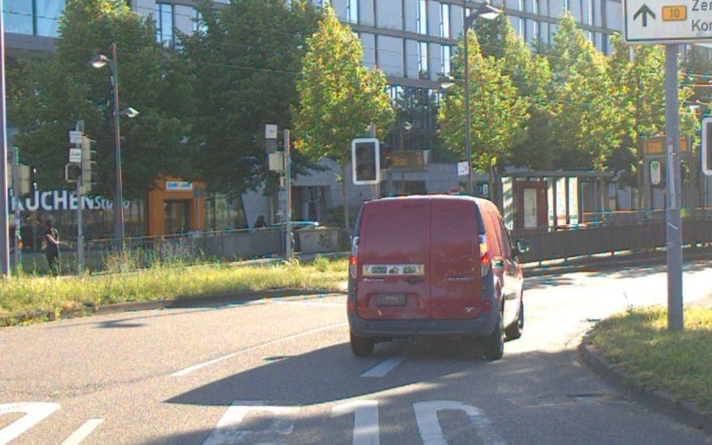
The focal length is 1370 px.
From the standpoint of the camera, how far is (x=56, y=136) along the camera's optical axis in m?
53.6

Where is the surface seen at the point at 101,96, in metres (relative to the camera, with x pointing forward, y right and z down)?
(54.82, -10.18, -4.80)

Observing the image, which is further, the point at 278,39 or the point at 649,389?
the point at 278,39

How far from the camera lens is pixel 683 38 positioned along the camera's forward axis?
56.8 ft

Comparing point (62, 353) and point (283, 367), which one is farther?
point (62, 353)

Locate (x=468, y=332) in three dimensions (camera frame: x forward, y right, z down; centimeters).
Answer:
(1460, 121, 112)

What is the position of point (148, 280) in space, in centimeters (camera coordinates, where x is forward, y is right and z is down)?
(2416, -365, 98)

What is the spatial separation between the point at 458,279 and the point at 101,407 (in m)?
4.51

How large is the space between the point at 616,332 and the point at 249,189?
5139 cm

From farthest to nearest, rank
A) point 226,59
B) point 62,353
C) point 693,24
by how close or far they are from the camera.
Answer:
point 226,59
point 693,24
point 62,353

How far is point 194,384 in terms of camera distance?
1312 centimetres

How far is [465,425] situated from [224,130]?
51602 millimetres

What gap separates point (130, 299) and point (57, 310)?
213 cm

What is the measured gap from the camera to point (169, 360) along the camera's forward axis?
15.3m

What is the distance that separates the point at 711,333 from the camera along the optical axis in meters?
15.6

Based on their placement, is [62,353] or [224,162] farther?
[224,162]

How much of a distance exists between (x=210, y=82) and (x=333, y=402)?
169 ft

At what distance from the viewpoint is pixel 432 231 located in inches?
581

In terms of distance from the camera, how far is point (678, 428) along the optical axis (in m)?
10.1

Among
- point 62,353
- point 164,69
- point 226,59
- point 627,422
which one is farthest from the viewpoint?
point 226,59

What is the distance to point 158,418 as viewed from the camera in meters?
11.0

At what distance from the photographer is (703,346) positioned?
1408 cm

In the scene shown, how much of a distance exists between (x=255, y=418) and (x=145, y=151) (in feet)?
153
